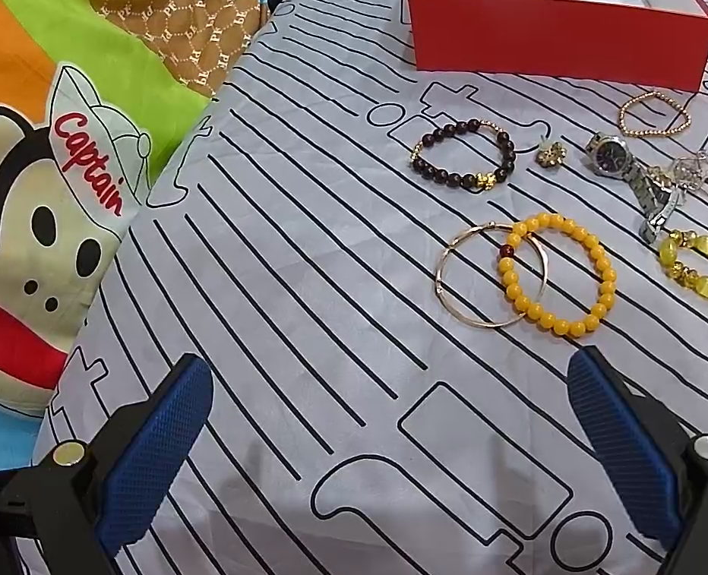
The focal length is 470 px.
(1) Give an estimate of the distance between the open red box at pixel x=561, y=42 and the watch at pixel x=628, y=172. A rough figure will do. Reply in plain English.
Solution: Straight-line distance, the open red box at pixel x=561, y=42 to the watch at pixel x=628, y=172: 109mm.
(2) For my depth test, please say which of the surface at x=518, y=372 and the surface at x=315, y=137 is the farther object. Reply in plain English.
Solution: For the surface at x=518, y=372 versus the surface at x=315, y=137, the deeper object is the surface at x=315, y=137.
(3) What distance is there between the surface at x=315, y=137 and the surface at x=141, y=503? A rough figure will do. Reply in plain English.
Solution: The straight-line distance between the surface at x=315, y=137 and the surface at x=141, y=503 is 265mm.
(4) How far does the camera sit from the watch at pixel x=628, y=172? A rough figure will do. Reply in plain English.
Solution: The distance from the camera to the watch at pixel x=628, y=172 is 236mm.
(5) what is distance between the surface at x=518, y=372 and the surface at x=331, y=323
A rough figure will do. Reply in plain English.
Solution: As the crow flies, the surface at x=518, y=372 to the surface at x=331, y=323 is 91mm.
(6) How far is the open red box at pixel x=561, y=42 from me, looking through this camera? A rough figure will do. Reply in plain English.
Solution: Along the camera's viewing axis, the open red box at pixel x=561, y=42 is 268mm out.
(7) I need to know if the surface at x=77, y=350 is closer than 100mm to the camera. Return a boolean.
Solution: false
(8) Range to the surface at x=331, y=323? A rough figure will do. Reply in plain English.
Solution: The estimated depth of the surface at x=331, y=323 from the camera is 228mm.
